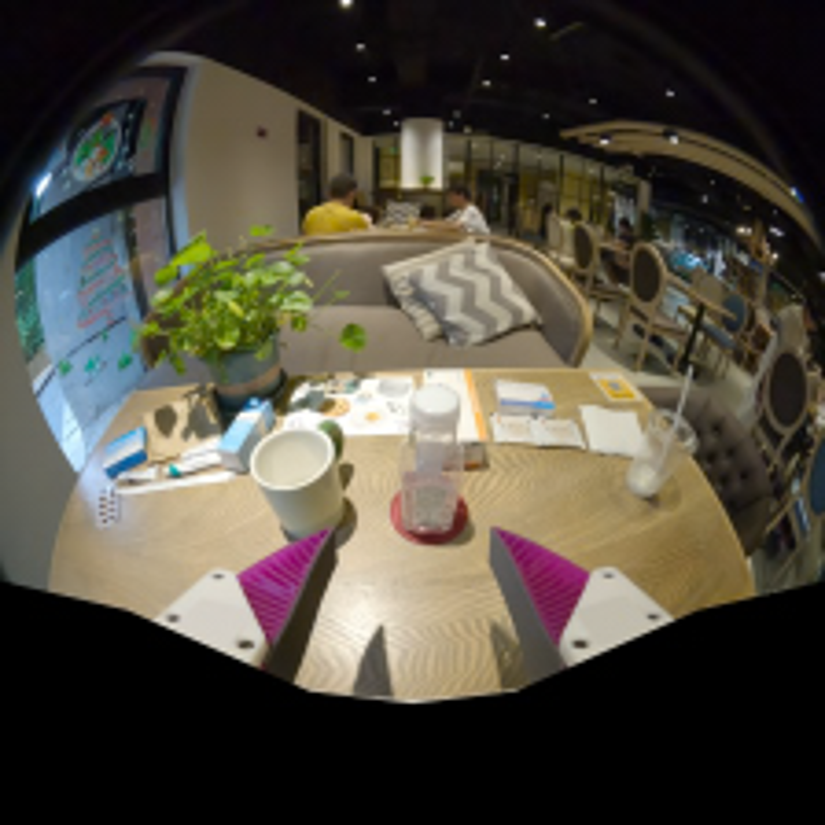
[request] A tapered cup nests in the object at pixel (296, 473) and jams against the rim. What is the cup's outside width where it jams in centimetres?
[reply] roughly 8 cm
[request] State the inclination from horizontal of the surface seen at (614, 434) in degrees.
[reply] roughly 1 deg
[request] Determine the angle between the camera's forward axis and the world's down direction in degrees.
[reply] roughly 51 deg
